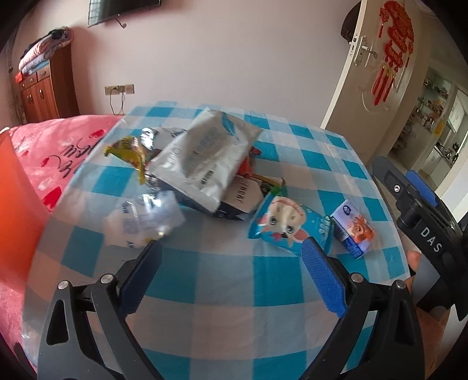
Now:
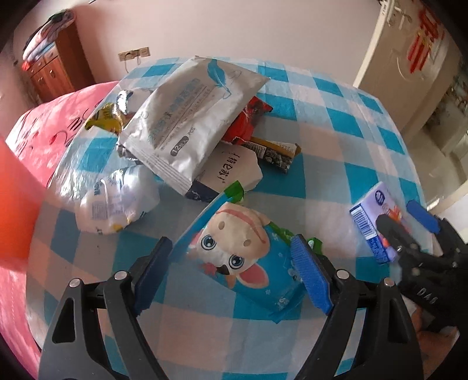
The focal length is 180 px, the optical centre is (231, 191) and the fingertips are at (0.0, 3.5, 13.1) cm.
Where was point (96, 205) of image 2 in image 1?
[126, 221]
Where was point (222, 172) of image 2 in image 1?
[238, 196]
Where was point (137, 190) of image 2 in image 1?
[171, 210]
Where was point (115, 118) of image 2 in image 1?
[134, 150]
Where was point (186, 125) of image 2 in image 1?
[210, 162]
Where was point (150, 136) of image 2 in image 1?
[182, 168]
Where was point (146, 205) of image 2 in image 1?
[176, 222]
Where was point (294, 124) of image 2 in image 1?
[278, 164]
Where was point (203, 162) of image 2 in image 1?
[226, 189]
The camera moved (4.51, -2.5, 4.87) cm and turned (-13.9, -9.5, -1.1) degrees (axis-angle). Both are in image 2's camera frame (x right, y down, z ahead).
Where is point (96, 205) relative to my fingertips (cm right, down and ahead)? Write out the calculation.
Match in image 1: (126, 221)
Lens distortion: too large to triangulate
Depth ≈ 13.2 cm
Right of the camera ≈ -12.5 cm
Down from the camera ≈ 1.3 cm
Offset = (right, down, depth) − fingertips = (-12.5, 1.3, 13.2) − (0.0, 3.5, 13.1) = (-12.5, -2.2, 0.1) cm
Would closing now pinch that exact spot? no
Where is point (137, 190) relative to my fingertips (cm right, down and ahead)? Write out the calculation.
Match in image 1: (171, 210)
Lens distortion: too large to triangulate
Depth ≈ 13.0 cm
Right of the camera ≈ -7.5 cm
Down from the camera ≈ 0.0 cm
Offset = (right, down, depth) − fingertips = (-7.5, 0.0, 13.0) − (0.0, 3.5, 13.1) = (-7.5, -3.5, -0.1) cm
Would closing now pinch that exact spot? no
